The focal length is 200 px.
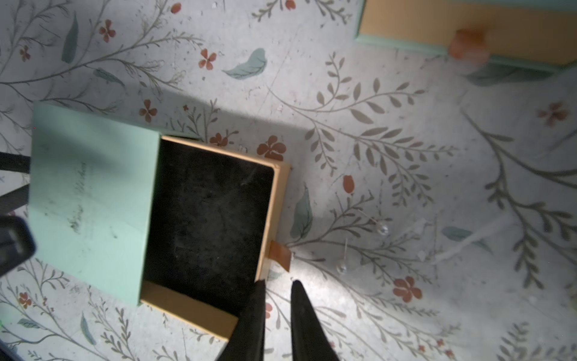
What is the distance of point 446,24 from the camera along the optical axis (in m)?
0.081

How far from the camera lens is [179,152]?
0.114 metres

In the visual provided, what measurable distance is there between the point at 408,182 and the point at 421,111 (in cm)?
3.5

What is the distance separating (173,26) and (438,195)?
0.606 feet

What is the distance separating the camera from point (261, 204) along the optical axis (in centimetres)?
10.7

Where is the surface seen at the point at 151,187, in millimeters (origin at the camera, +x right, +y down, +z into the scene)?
(-65, 5, 102)

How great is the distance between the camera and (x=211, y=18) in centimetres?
12.6

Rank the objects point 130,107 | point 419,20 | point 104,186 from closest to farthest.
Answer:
point 419,20 < point 104,186 < point 130,107

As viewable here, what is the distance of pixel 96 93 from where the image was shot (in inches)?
5.94

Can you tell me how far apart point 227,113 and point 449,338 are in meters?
0.173

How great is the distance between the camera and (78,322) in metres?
0.174

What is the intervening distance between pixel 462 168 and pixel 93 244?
203mm

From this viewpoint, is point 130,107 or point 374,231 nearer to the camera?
point 374,231

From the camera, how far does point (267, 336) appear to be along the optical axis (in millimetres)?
133

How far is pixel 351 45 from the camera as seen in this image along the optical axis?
10.9 centimetres

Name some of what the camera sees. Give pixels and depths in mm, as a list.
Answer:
- pulled-out kraft-card drawer [187,309]: 112 mm
- earrings [382,229]: 108 mm
- floral table [406,93]: 105 mm

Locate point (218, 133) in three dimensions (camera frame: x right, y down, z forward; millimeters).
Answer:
(-40, -26, 131)

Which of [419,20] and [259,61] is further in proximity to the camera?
[259,61]
